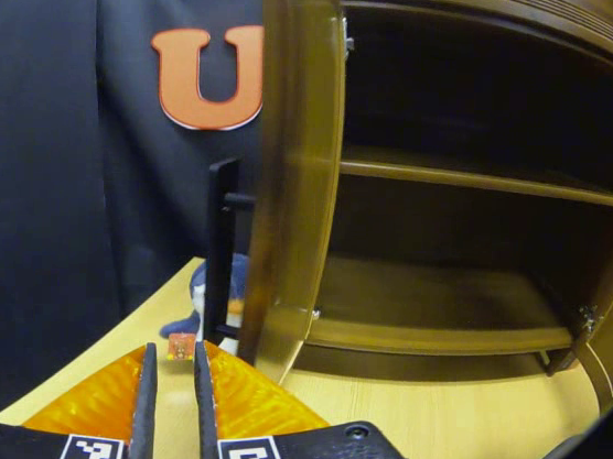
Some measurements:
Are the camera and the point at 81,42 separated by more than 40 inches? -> no
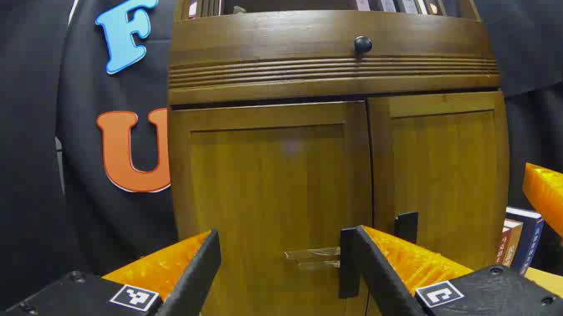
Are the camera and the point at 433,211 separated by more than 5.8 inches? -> yes
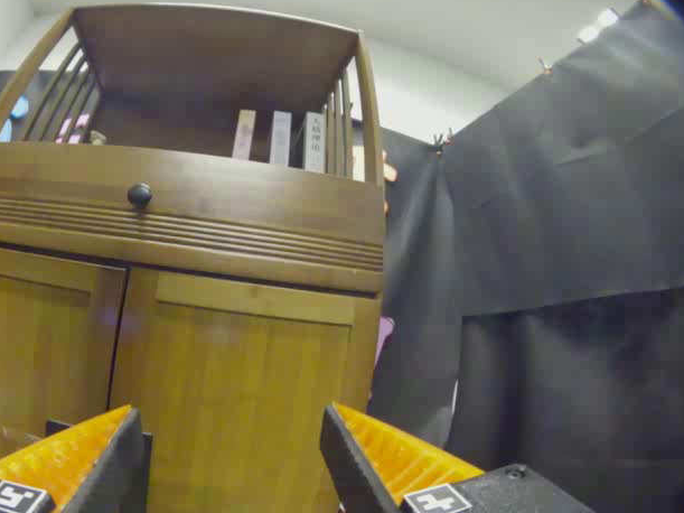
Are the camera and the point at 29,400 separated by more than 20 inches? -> no
